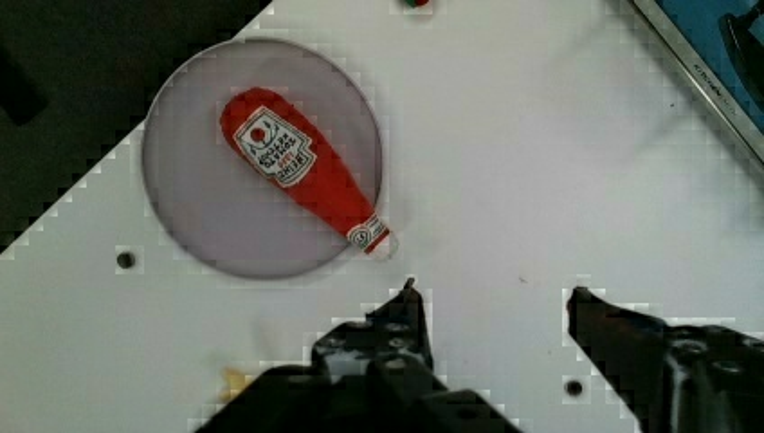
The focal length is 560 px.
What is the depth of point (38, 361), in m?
0.57
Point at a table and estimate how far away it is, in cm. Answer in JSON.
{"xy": [541, 181], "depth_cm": 58.2}
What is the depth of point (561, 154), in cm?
58.1
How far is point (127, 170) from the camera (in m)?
0.56
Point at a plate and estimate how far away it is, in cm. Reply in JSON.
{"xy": [197, 197], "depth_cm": 55.9}
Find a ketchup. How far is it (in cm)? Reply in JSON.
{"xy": [301, 166], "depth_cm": 52.9}
